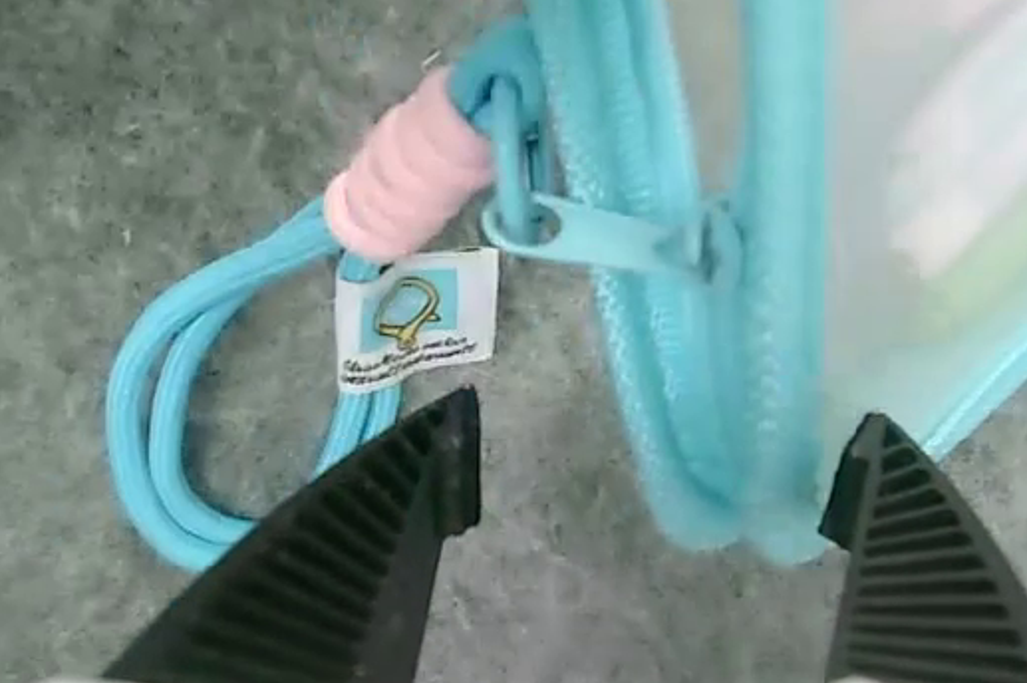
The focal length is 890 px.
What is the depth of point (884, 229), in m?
0.201
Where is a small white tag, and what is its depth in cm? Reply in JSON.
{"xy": [422, 318], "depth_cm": 17.5}
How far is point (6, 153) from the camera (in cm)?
15.5
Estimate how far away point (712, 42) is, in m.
0.184
